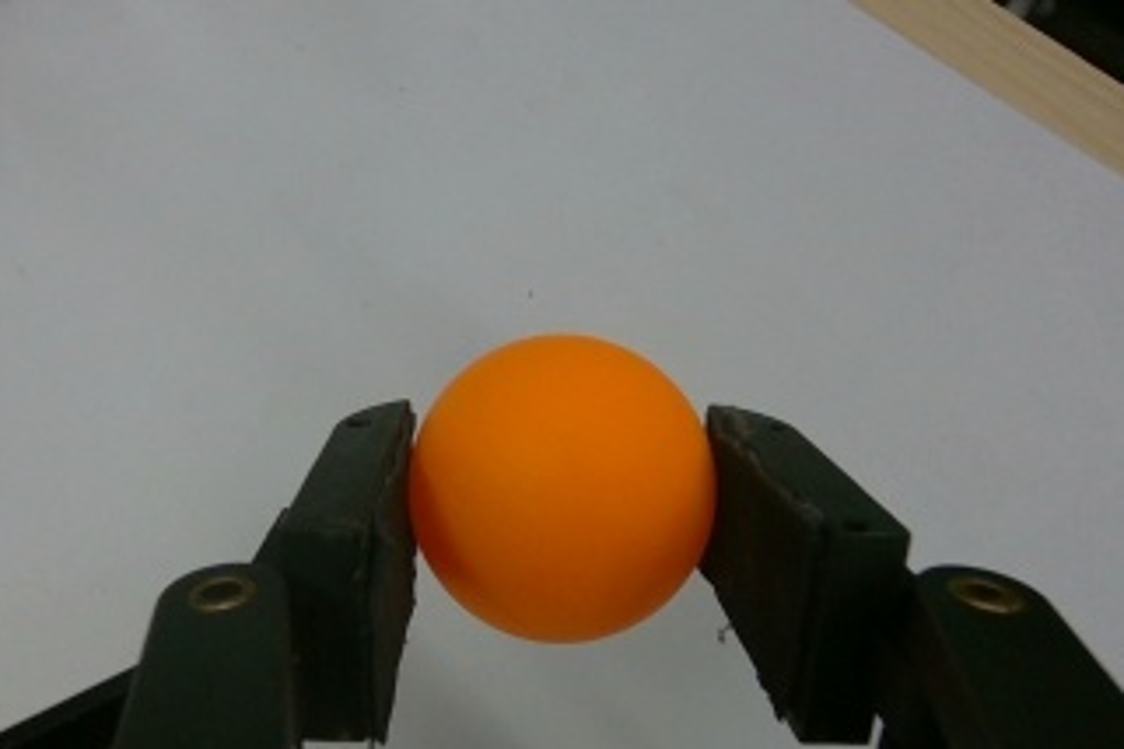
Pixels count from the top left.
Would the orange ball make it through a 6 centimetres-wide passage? Yes.
